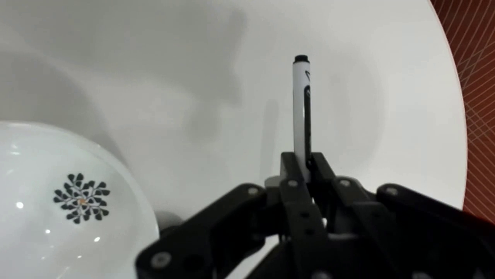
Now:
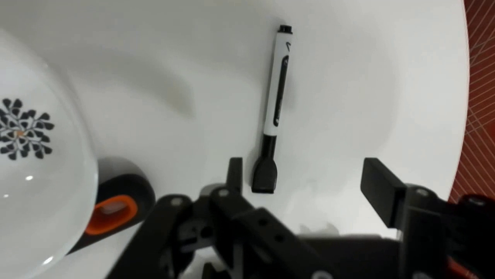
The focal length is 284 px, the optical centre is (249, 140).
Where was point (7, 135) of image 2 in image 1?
[72, 203]
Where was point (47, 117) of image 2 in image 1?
[104, 186]
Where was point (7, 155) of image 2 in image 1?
[72, 220]
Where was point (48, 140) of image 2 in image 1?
[105, 204]
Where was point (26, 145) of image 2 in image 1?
[88, 210]
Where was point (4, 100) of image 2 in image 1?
[69, 176]
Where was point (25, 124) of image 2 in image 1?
[86, 193]
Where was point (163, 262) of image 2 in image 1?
on the gripper
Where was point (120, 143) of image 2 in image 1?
[164, 199]
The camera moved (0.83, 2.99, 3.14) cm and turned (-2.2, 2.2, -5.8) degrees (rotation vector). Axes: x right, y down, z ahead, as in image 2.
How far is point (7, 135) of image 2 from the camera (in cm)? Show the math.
Same point in image 1: (72, 203)
Lens distortion: small
Corrected for the turn = (72, 203) rotated by (2.2, -2.2, 5.8) degrees = (53, 174)
Parallax in x = 53 − 7 = 46 px
Pixels from centre = 53 − 249 = -196 px
Depth = (focal length × move right − pixels from centre × move ahead) ÷ parallax = (284 × 0.83 − (-196) × 3.14) ÷ 46 = (235.72 − (-615.44)) ÷ 46 = 851.16 ÷ 46 = 18.5 cm
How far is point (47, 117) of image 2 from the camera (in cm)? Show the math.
Same point in image 1: (104, 186)
Lens distortion: small
Corrected for the turn = (104, 186) rotated by (2.2, -2.2, 5.8) degrees = (87, 160)
Parallax in y = 160 − 117 = 43 px
Pixels from centre = 160 − 140 = 20 px
Depth = (focal length × move down − pixels from centre × move ahead) ÷ parallax = (284 × 2.99 − 20 × 3.14) ÷ 43 = (849.16 − 62.8) ÷ 43 = 786.36 ÷ 43 = 18.3 cm
